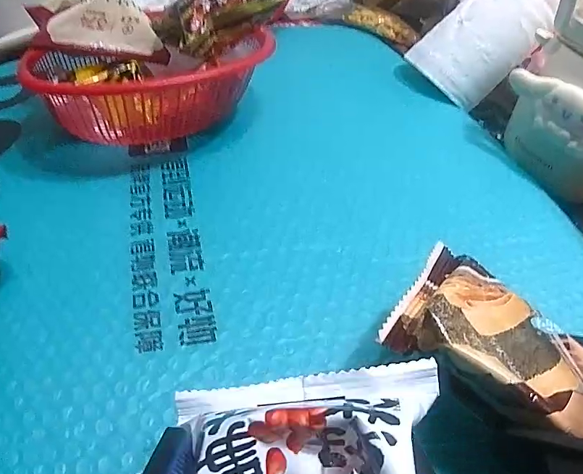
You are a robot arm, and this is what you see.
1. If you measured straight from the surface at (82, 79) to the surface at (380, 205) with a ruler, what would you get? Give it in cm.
20.2
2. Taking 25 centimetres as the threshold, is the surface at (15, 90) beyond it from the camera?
yes
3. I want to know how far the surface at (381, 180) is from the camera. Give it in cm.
26.8
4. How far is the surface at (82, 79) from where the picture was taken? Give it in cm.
25.3
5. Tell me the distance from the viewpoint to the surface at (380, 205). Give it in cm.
25.1
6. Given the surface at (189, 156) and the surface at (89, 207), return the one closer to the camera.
surface at (89, 207)
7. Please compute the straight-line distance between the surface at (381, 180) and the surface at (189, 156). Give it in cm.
11.9
